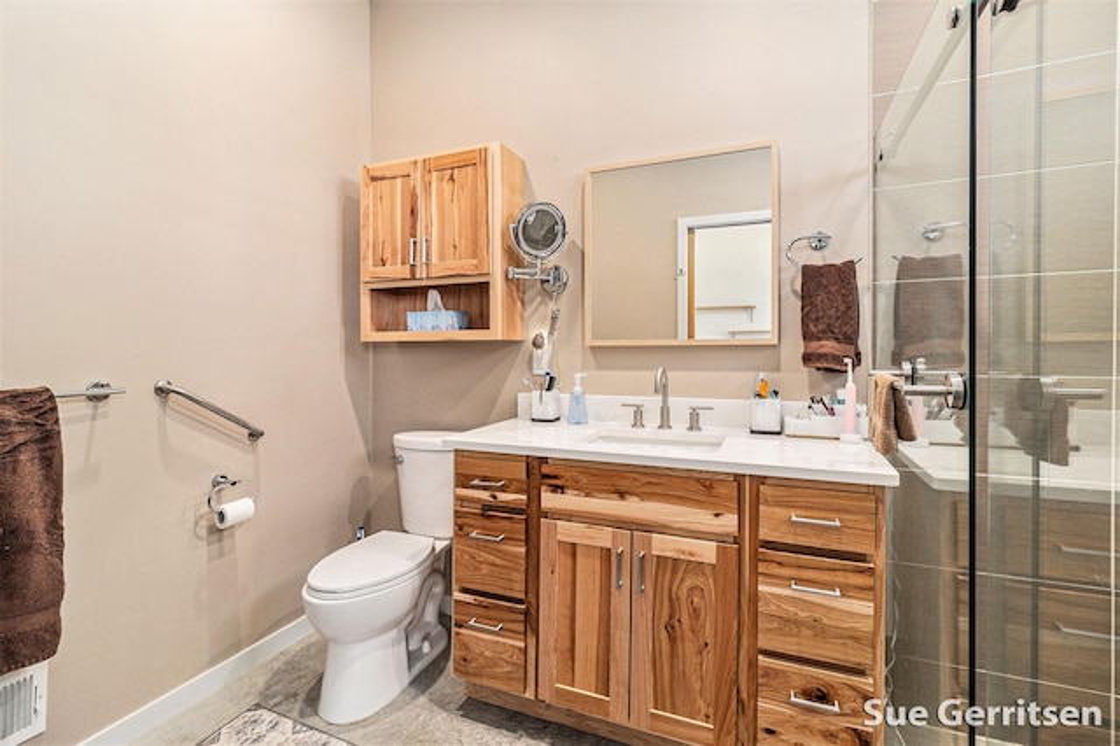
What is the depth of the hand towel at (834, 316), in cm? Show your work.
Edges: (829, 263), (831, 372)
True span: about 34.9 cm
Span in pixels = sqrt((831 - 829)^2 + (372 - 263)^2) = 109 px
Focal length: about 510 px
Depth = focal length * true span / span in pixels = 510 * 34.9 / 109 = 163.3 cm
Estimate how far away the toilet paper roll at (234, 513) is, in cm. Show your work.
Edges: (213, 520), (255, 507)
True span: about 14.8 cm
Span in pixels = sqrt((255 - 213)^2 + (520 - 507)^2) = 44 px
Depth = focal length * true span / span in pixels = 510 * 14.8 / 44 = 171.5 cm
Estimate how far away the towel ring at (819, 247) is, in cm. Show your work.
Edges: (788, 262), (864, 257)
True span: about 25.5 cm
Span in pixels = sqrt((864 - 788)^2 + (262 - 257)^2) = 76 px
Depth = focal length * true span / span in pixels = 510 * 25.5 / 76 = 171.1 cm
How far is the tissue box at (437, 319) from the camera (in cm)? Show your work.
Edges: (405, 321), (468, 320)
True span: about 26.5 cm
Span in pixels = sqrt((468 - 405)^2 + (321 - 320)^2) = 63 px
Depth = focal length * true span / span in pixels = 510 * 26.5 / 63 = 214.5 cm
